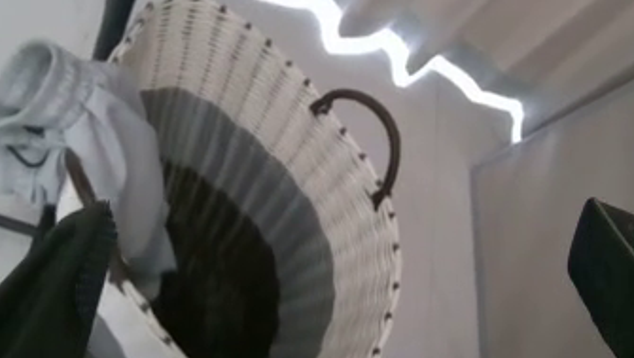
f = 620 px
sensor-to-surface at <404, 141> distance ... 5 ft
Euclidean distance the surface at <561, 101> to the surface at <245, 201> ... 3 ft
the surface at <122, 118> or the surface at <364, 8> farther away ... the surface at <364, 8>
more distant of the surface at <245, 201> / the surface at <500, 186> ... the surface at <500, 186>
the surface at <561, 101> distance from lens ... 5 ft
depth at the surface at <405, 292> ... 4 ft
